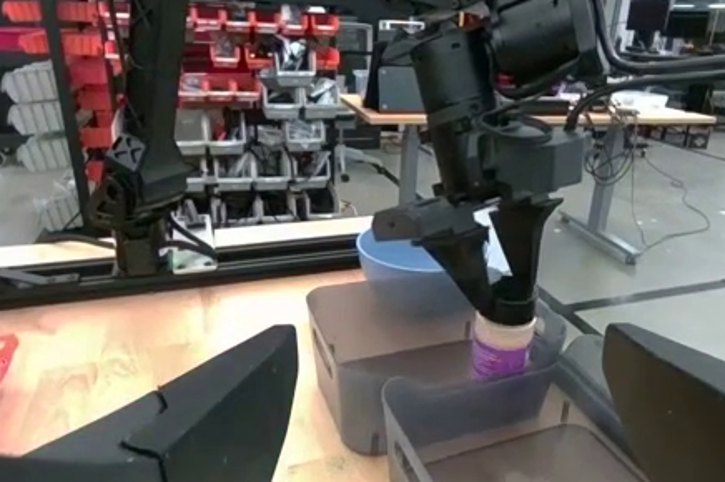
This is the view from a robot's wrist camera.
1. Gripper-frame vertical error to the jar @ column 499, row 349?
Offset is 167 mm down.
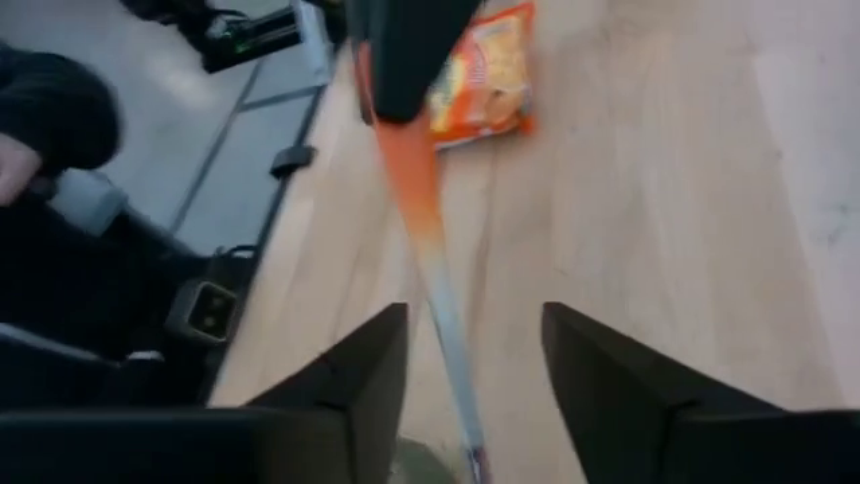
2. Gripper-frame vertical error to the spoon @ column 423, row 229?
Offset is 20 mm up.
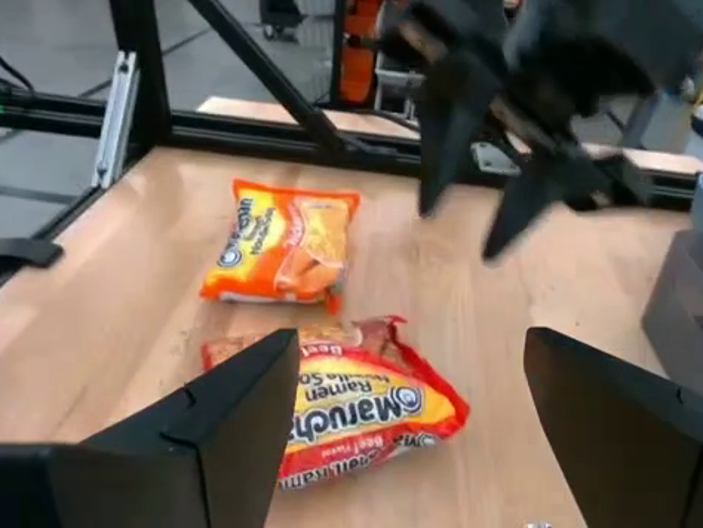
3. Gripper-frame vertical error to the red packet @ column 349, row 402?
Offset is 107 mm down.
